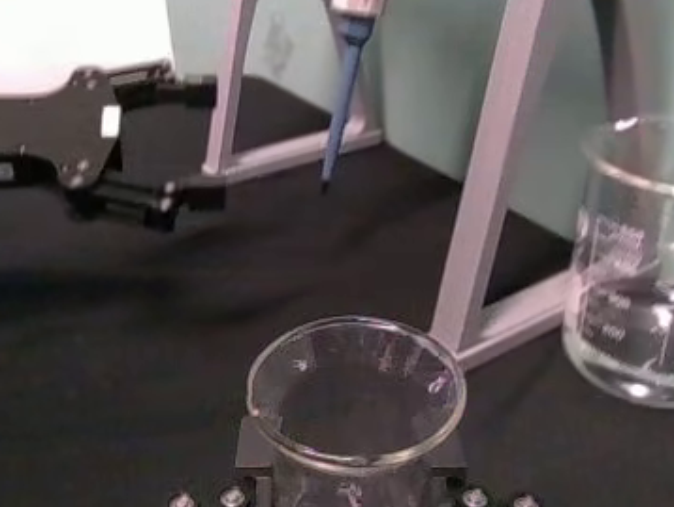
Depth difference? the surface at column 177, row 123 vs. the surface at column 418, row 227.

~18.9 centimetres.

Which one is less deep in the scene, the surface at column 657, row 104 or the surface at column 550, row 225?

The surface at column 657, row 104.

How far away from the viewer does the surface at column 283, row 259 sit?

~49.1 centimetres.

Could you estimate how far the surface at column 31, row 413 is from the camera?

~36.9 centimetres.

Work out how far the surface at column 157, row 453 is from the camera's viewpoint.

~34.5 centimetres.

